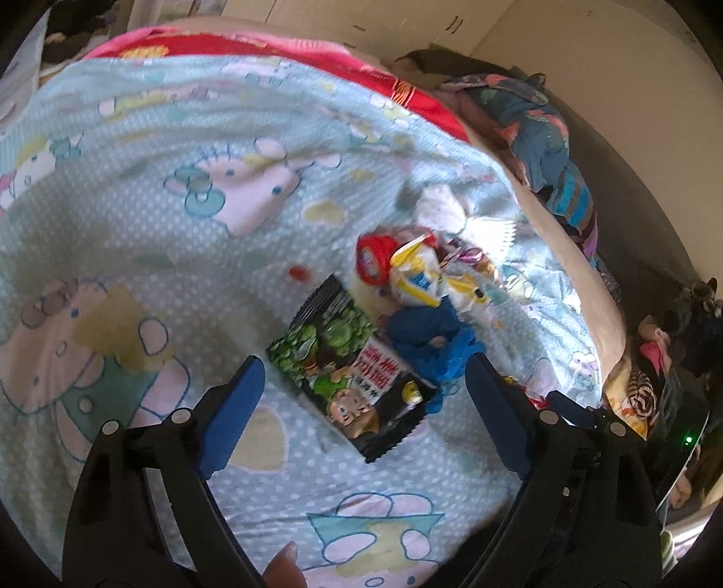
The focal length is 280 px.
**From where this photo was taken, how far away is the spot at x=351, y=153?**
~24.3 cm

**distance from the spot at x=351, y=153 to the spot at x=594, y=314?**
~76.9 cm

**At what distance from the camera does the spot at x=221, y=479 appear?**
~8.7 cm

**Along the viewing direction, how far away is the spot at x=138, y=246?**
~12.1 cm

**Verify: the spot at x=284, y=103 has smaller depth from the camera than the spot at x=594, y=314.**
yes

**Estimate the distance between the camera and the spot at x=257, y=110.**
~23.6 cm

**What distance separates the spot at x=408, y=402 from the camera?**
~11.3 cm

